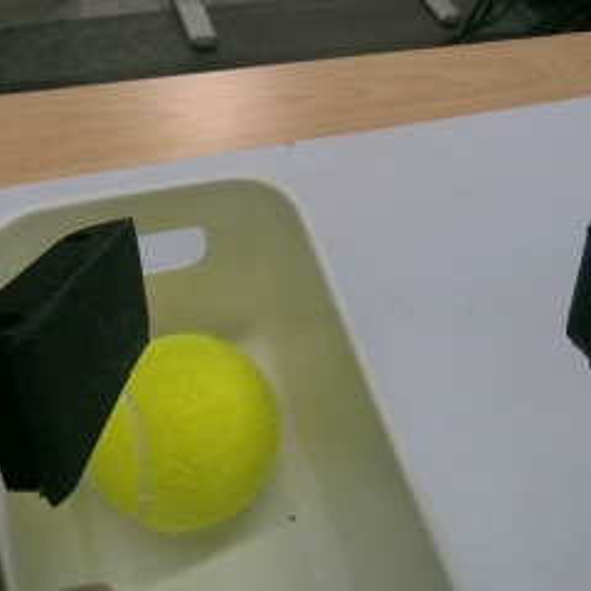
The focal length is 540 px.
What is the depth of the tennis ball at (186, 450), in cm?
17.0
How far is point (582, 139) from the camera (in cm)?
37.7
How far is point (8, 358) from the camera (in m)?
0.065
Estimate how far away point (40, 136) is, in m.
0.328
